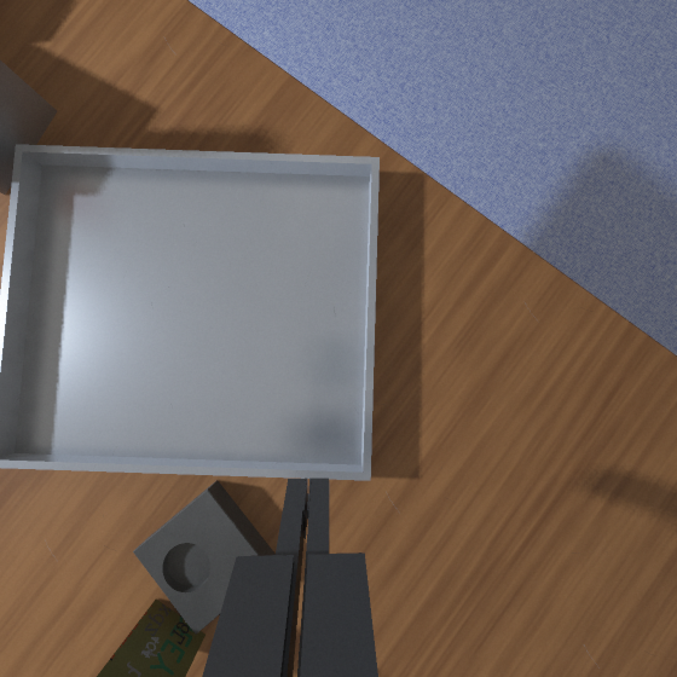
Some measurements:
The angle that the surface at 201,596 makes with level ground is 1°.
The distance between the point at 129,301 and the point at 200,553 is 17.5 centimeters.
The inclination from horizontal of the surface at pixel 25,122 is 90°.
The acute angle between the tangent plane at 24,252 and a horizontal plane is 90°.
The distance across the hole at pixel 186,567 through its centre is 3.0 centimeters.
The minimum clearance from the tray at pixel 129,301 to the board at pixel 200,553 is 0.9 centimeters.
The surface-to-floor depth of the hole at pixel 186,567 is 0.6 centimeters.
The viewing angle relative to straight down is 4°.
